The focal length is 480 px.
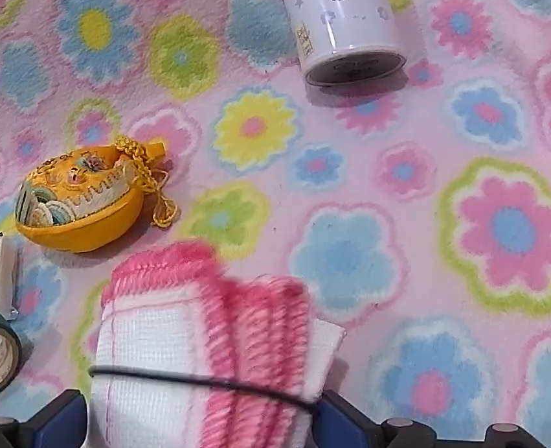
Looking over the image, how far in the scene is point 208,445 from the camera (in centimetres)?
10.9

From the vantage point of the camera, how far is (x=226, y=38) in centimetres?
31.1

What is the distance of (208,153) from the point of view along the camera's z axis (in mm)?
292

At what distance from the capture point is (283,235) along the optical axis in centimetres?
23.4

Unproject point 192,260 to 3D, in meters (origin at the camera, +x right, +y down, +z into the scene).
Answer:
(-0.023, 0.010, 0.132)

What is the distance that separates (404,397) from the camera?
0.546 ft

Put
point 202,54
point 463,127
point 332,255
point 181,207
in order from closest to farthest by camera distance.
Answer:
point 332,255 → point 463,127 → point 181,207 → point 202,54

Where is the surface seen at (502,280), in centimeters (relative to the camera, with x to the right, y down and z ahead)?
(9.4, 2.0, 18.3)

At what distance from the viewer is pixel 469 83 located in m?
0.262

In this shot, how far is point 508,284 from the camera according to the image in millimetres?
181

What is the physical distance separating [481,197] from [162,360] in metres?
0.163

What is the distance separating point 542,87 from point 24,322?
1.045 feet

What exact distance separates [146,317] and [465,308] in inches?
4.89

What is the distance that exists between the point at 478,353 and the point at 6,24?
0.364 metres

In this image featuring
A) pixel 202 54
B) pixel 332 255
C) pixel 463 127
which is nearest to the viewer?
pixel 332 255

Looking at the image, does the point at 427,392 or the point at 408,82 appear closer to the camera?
the point at 427,392

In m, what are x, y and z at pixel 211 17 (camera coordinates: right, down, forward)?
(-0.039, -0.140, 0.304)

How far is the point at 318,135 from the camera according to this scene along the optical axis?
0.275m

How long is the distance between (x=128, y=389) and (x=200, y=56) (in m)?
0.253

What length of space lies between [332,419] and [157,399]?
0.149ft

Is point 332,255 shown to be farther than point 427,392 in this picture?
Yes

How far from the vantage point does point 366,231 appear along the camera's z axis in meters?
0.222

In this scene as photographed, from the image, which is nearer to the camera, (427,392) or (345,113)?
(427,392)
